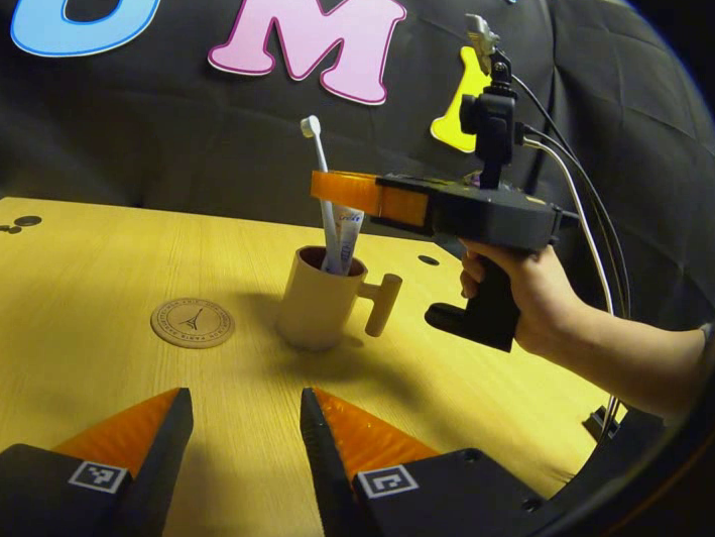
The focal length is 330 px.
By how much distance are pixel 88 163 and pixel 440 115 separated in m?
0.758

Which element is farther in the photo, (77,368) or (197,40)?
(197,40)

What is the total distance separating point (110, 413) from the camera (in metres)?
0.164

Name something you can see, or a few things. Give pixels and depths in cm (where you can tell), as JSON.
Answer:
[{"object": "cup", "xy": [318, 304], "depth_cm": 31.4}, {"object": "toothbrush", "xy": [321, 149]}, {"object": "peg-like handle", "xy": [382, 304], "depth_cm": 34.6}, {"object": "toothpaste", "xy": [346, 239], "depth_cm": 31.9}, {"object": "desktop", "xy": [33, 322], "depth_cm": 18.8}]

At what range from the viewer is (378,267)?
61.0 cm

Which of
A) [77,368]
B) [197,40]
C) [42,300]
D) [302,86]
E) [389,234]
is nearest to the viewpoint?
[77,368]

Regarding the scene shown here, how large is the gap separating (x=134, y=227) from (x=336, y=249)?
381 millimetres

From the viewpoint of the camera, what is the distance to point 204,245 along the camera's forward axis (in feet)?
1.565

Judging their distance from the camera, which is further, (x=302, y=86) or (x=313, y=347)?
(x=302, y=86)

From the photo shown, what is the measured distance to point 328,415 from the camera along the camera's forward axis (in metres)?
0.128

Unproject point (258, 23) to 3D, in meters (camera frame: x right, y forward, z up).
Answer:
(-0.124, 0.390, 0.481)

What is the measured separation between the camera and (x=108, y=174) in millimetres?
451

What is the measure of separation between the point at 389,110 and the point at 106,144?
0.570m

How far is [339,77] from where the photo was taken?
0.517m

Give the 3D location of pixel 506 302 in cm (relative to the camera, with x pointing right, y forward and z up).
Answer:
(12.1, 23.6, -3.0)

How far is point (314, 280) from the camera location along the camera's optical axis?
30.6cm

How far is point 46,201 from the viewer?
0.405 m

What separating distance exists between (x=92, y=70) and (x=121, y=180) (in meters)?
0.260
